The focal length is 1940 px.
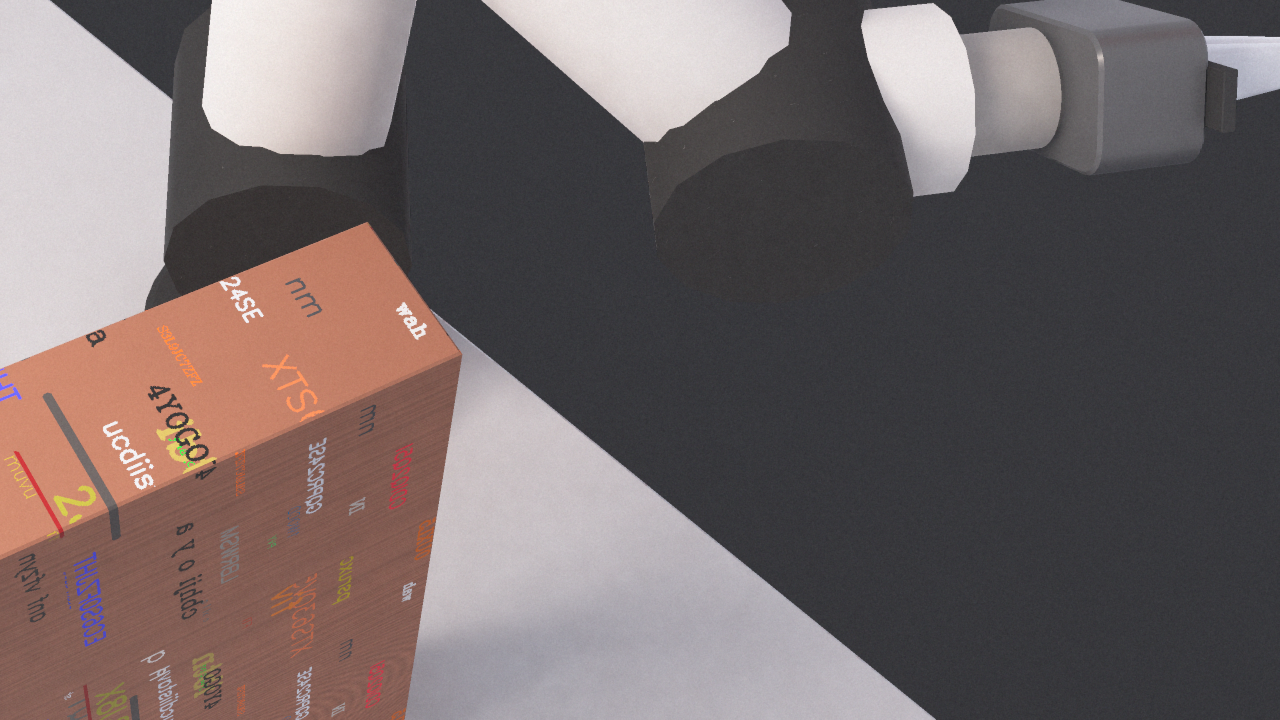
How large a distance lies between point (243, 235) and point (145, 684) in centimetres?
20.6

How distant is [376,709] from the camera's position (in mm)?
742

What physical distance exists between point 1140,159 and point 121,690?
0.42 m

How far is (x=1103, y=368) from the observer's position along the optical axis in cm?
217.5

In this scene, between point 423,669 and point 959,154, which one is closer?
point 959,154

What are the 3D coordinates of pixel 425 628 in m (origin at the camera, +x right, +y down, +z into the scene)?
(-0.093, 0.117, 0.844)

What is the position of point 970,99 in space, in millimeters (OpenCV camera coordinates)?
(123, -97, 720)

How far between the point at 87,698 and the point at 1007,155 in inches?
74.21

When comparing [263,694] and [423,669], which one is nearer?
[263,694]

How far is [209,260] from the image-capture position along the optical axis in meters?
0.76

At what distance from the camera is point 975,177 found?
231.1 centimetres

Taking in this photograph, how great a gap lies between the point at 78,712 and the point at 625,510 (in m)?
0.34

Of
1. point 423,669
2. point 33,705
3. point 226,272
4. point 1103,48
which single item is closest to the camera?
point 33,705

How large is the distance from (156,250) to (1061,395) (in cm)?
139.9

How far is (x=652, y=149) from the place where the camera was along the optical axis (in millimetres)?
713

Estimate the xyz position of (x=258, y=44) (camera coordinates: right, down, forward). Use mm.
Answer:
(-137, -113, 696)

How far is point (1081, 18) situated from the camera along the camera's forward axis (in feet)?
2.46

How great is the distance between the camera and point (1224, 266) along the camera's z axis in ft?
7.53

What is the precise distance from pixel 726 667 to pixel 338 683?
215 mm

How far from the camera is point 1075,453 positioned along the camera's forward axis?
2.10 meters

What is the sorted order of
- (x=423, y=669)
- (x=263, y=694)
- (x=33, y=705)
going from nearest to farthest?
(x=33, y=705), (x=263, y=694), (x=423, y=669)

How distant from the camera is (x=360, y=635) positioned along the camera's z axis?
0.68m

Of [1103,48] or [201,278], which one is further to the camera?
[201,278]
